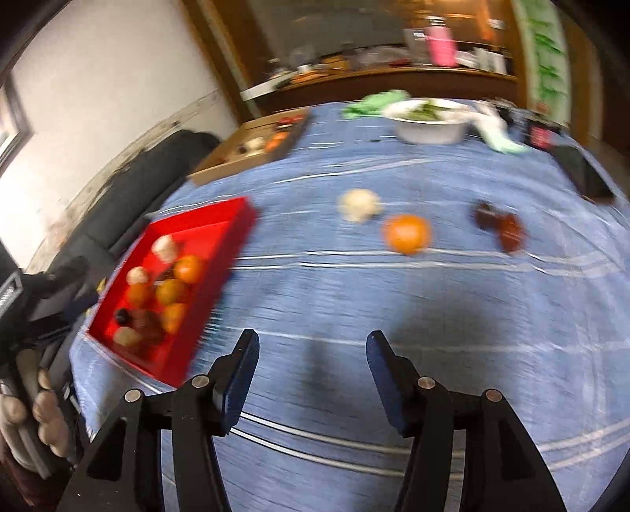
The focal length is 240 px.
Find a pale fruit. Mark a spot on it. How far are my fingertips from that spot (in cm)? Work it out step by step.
Where the fingertips would meet: at (313, 338), depth ≈ 12.9 cm
Pale fruit: at (360, 204), depth ≈ 22.0 cm
Forward = object depth - fingertip depth = 22.0 - 12.9 = 9.1 cm
Right of the fingertips ≈ 4.6 cm
Down from the fingertips ≈ -10.0 cm
Distance = √(forward² + right² + down²) = √(9.1² + 4.6² + (-10.0)²) = 14.3 cm
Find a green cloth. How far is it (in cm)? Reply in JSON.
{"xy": [374, 102], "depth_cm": 45.1}
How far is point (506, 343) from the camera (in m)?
0.121
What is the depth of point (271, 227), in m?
0.288
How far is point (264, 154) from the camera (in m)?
0.376
